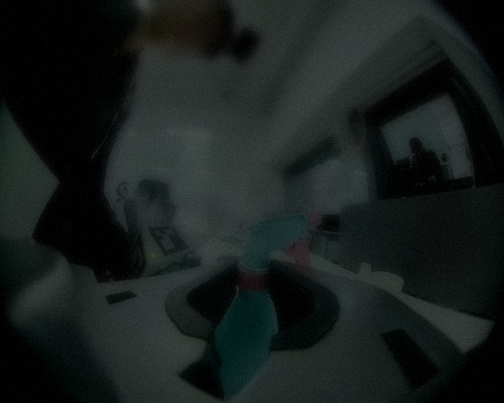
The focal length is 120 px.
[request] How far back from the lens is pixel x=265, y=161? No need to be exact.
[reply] The depth of pixel x=265, y=161 is 1.8 m.
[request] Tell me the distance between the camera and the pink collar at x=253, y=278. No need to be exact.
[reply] The pink collar at x=253, y=278 has a depth from the camera of 0.1 m.
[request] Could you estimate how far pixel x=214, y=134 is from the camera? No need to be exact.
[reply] Pixel x=214, y=134 lies at roughly 1.7 m from the camera.
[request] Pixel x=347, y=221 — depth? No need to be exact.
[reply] Pixel x=347, y=221 has a depth from the camera of 0.4 m.
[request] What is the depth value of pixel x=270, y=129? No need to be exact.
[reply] From the viewpoint of this photo, pixel x=270, y=129 is 1.7 m away.
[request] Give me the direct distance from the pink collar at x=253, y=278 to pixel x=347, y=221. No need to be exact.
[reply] The pink collar at x=253, y=278 and pixel x=347, y=221 sit about 0.4 m from each other.
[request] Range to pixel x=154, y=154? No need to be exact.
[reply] The camera is separated from pixel x=154, y=154 by 1.5 m.
